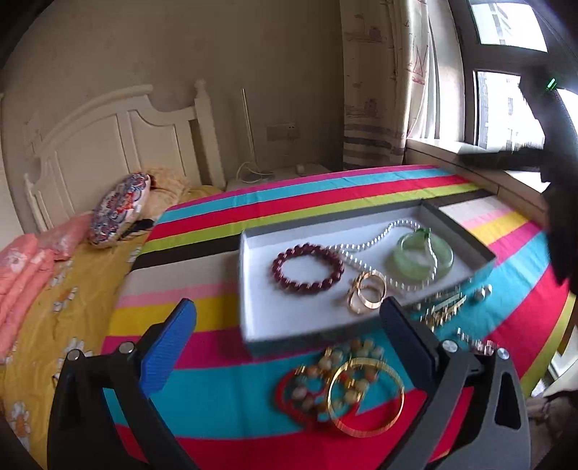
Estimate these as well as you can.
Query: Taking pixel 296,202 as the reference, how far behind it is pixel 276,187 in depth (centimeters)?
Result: My estimate is 8.5 cm.
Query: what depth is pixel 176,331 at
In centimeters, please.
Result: 8.6 cm or so.
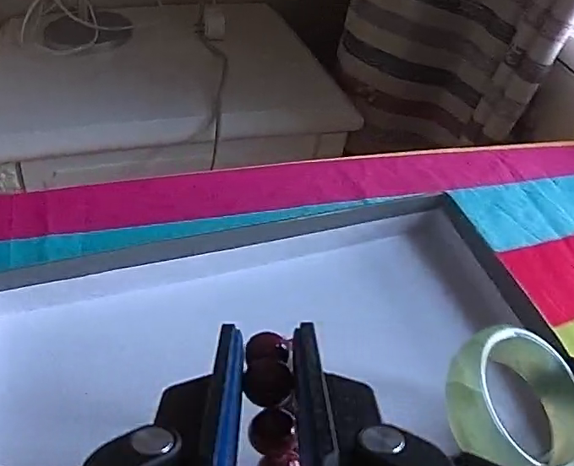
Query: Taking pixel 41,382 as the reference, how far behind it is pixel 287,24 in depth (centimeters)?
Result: My estimate is 67.5 cm.
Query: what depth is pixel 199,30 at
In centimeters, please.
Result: 80.4 cm or so.
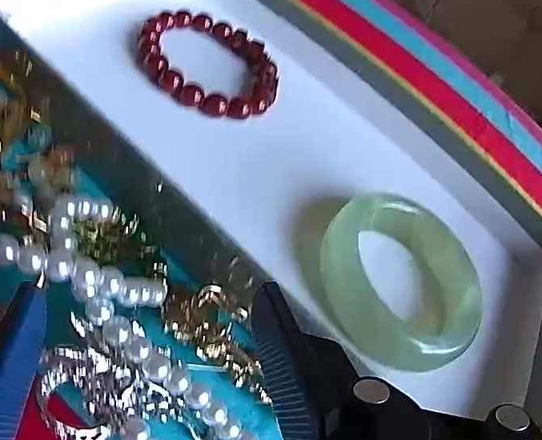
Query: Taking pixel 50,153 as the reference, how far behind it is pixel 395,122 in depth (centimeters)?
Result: My estimate is 11.7 cm.
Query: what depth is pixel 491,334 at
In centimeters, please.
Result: 22.2 cm or so.
